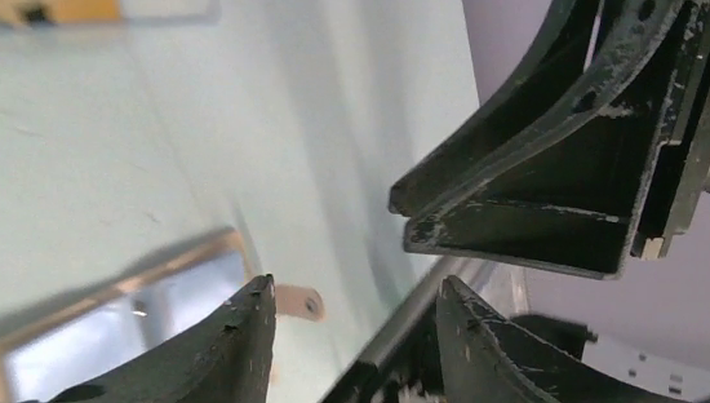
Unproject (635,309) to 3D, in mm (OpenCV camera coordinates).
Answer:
(370, 142, 719)

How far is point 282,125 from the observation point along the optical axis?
37.1cm

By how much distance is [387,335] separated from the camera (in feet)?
1.549

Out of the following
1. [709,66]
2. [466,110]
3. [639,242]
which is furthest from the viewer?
[466,110]

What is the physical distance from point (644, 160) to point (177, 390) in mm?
165

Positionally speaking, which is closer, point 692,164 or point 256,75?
point 692,164

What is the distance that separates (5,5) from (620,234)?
0.253 meters

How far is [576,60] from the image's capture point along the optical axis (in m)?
0.217

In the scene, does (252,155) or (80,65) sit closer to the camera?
(80,65)

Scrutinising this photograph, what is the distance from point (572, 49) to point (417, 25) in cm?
33.3

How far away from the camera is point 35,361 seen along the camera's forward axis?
23.8cm

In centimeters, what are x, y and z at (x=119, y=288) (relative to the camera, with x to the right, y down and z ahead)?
(-11.6, 4.3, 27.2)

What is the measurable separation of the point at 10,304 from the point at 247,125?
0.165m

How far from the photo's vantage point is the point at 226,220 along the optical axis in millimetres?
330

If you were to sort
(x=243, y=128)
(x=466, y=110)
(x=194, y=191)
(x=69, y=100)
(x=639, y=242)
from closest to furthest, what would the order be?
1. (x=639, y=242)
2. (x=69, y=100)
3. (x=194, y=191)
4. (x=243, y=128)
5. (x=466, y=110)

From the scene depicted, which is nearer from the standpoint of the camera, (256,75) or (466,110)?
(256,75)

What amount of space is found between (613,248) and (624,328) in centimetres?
62.7

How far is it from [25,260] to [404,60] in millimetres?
364

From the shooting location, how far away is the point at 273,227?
36.3 cm

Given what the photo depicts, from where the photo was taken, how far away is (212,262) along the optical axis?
1.050 feet

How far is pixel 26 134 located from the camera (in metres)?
0.237

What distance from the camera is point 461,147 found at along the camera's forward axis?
0.226 metres

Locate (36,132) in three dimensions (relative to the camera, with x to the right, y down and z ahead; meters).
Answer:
(-0.138, -0.030, 0.241)
